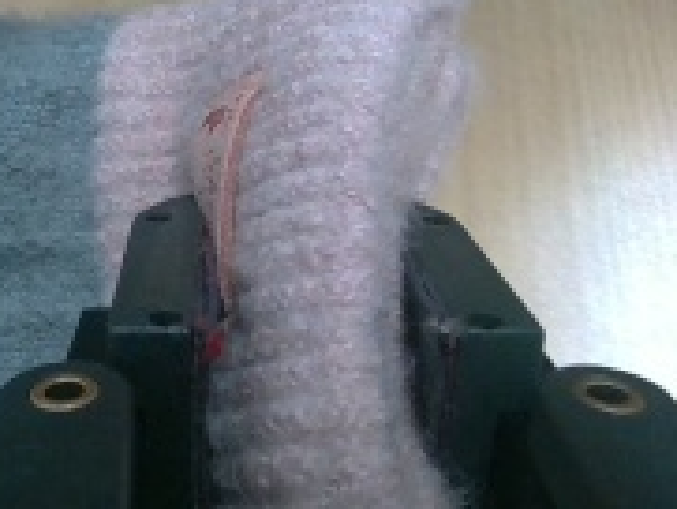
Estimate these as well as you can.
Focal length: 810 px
From where the picture was taken, point column 304, row 297 is about 0.085 m away.
The distance from the camera to point column 581, row 24 is 0.208 m.
Point column 510, row 488 appears at a camera distance of 0.082 m.
From the lens, point column 278, row 454 is about 0.083 m away.
Straight-line distance, point column 304, row 297 to point column 510, row 488: 0.027 m.
